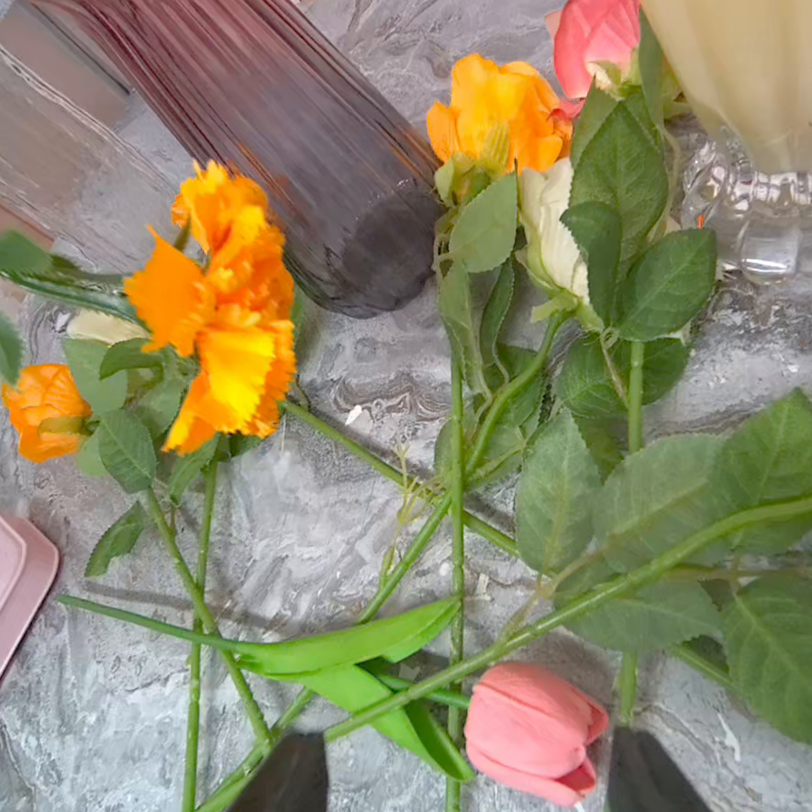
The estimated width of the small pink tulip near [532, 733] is four centimetres.
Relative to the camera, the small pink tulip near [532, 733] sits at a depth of twenty centimetres.
